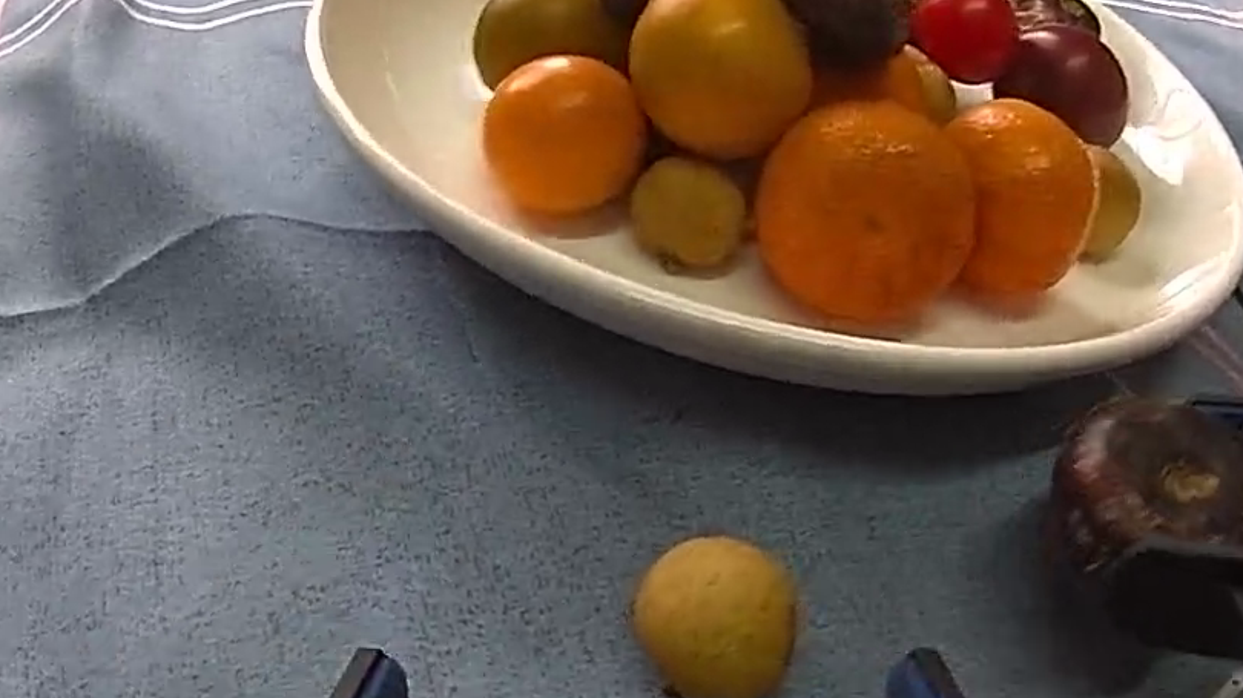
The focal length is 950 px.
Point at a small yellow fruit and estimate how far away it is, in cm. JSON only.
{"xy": [718, 606], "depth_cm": 13.5}
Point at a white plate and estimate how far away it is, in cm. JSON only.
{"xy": [395, 11], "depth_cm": 23.4}
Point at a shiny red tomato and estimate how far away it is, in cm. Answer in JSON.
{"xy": [966, 25], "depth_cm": 22.7}
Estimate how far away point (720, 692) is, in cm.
13.8
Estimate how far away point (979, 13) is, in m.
0.225
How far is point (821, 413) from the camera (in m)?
0.186
